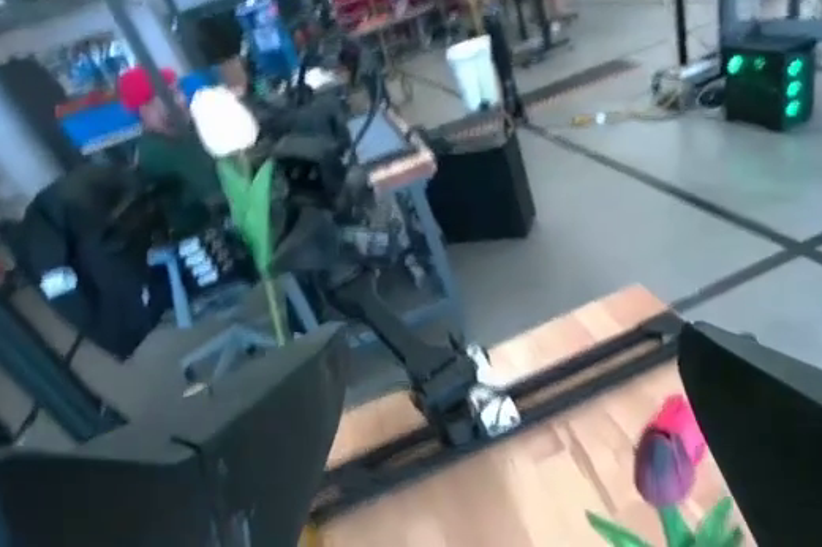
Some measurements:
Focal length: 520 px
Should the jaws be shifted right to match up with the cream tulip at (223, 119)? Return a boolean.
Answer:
False
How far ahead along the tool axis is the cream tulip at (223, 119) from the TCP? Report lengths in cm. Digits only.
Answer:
28.9
